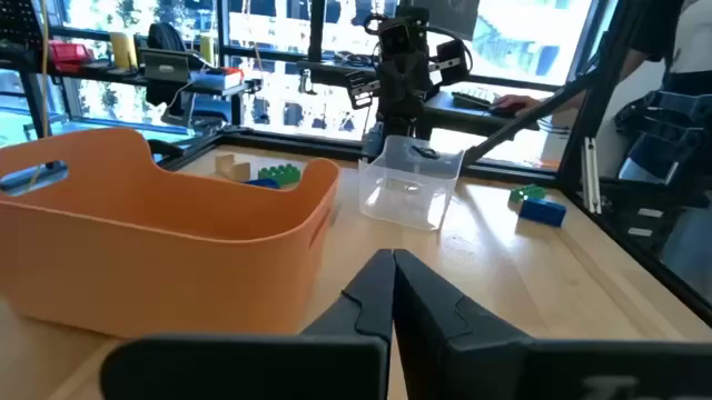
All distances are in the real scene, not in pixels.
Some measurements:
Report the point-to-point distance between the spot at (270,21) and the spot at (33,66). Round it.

1.8 metres.

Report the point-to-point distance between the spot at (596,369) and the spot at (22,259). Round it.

0.3 metres.

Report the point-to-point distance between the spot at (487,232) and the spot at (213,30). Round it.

3.4 metres.

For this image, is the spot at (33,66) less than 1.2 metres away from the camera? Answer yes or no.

No.

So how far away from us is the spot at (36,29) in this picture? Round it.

1.8 metres.

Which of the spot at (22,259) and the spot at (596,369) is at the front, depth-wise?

The spot at (596,369).

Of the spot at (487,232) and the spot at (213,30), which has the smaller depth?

The spot at (487,232).

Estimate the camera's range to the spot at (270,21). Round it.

3.1 metres.

